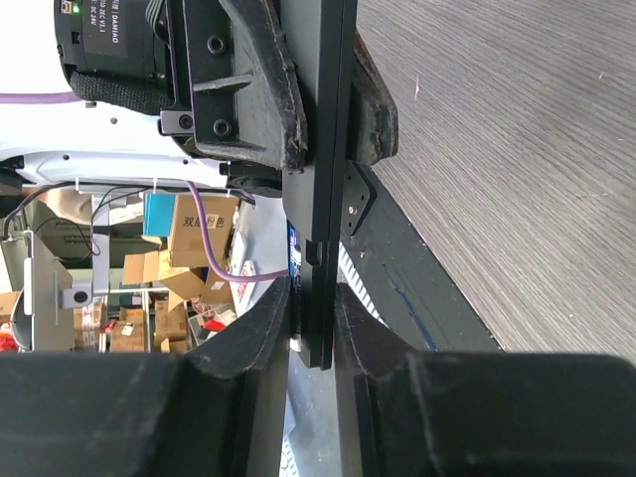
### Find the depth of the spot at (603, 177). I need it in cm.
22.2 cm.

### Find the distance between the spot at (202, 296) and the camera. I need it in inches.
125.7 in.

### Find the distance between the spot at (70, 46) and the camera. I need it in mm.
195 mm.

